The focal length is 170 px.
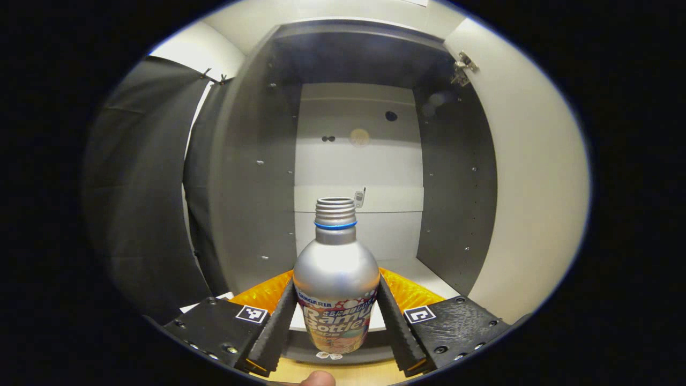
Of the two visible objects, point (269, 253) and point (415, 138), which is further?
point (415, 138)

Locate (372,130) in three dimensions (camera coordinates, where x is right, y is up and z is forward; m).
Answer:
(0.085, 0.197, 0.424)

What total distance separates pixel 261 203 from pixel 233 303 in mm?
187

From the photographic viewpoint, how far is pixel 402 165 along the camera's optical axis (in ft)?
1.380

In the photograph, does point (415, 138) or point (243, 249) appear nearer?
point (243, 249)

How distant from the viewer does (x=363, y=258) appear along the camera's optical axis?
96mm

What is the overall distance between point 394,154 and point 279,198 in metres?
0.308

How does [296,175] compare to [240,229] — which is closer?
[240,229]

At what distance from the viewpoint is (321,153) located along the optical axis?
1.379ft

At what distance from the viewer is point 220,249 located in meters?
0.138

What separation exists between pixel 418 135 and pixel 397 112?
9.6 centimetres

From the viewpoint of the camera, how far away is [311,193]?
16.40 inches

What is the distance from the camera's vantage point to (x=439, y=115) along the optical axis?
31.0 cm

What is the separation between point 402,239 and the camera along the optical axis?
421 millimetres

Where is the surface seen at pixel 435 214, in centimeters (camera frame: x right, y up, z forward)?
(22.2, -5.3, 35.6)

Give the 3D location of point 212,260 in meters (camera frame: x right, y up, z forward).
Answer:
(-0.622, -0.359, 0.601)

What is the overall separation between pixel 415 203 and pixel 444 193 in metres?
0.101

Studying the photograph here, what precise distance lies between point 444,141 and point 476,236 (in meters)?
0.232

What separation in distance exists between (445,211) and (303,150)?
0.376 meters

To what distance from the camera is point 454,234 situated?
274 millimetres

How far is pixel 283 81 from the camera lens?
265 mm

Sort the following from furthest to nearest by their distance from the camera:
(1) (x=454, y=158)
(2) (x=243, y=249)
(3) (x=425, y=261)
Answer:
(3) (x=425, y=261) → (1) (x=454, y=158) → (2) (x=243, y=249)

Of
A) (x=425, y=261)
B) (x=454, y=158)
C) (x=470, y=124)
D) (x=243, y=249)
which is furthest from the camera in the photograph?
(x=425, y=261)
